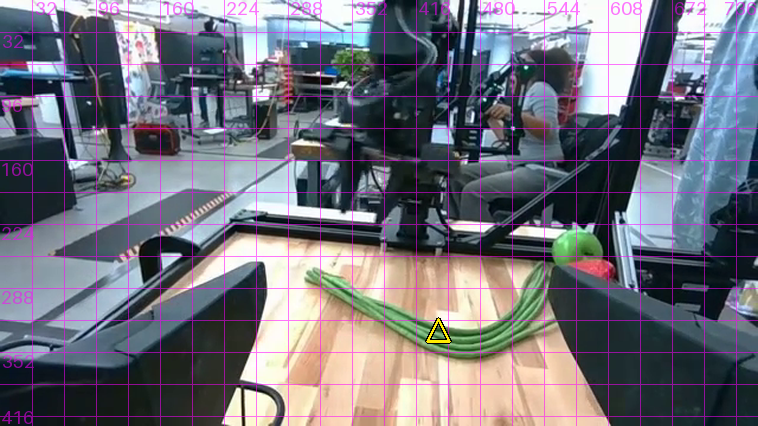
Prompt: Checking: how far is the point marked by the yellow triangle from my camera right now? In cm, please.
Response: Around 50.4 cm.

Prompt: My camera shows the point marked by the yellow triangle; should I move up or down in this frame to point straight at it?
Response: Go down.

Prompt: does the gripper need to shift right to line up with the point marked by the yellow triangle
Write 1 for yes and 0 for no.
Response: 1

